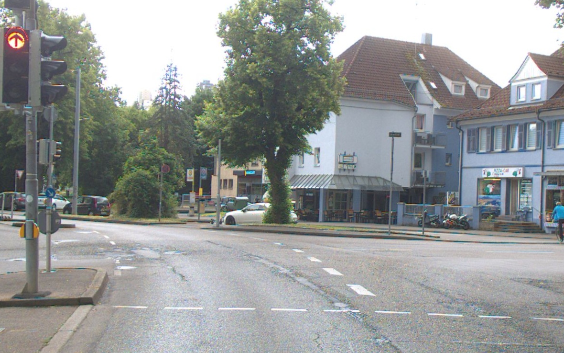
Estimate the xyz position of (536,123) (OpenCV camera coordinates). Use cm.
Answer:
(1604, -319, 4793)

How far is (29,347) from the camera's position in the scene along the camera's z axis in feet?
24.5

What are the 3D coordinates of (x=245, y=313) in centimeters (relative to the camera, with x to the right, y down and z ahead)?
(-46, 166, 979)

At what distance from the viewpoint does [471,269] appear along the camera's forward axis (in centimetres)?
1771

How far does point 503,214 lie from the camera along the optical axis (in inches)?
1958

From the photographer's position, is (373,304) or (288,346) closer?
(288,346)

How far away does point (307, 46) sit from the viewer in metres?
36.8

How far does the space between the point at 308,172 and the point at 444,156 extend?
10879mm

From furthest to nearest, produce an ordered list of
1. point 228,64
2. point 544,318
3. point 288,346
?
point 228,64, point 544,318, point 288,346

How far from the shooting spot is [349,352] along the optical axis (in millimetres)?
7553

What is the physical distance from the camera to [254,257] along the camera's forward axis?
61.3 ft

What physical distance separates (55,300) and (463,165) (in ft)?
153

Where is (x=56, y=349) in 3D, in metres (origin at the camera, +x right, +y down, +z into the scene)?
(-2.09, 1.53, 7.28)

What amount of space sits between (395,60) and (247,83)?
28.9 meters

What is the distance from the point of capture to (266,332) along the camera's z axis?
8.58 meters

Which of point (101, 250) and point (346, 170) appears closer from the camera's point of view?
point (101, 250)

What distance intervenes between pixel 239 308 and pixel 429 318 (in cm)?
251

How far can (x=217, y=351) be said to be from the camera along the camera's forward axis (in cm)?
744

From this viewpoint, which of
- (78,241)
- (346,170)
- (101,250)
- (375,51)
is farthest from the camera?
(375,51)

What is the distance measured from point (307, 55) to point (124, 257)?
17.9 meters

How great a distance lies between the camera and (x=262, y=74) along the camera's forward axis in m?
33.4

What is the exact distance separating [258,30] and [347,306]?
26895 mm

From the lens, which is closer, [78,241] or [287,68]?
[78,241]
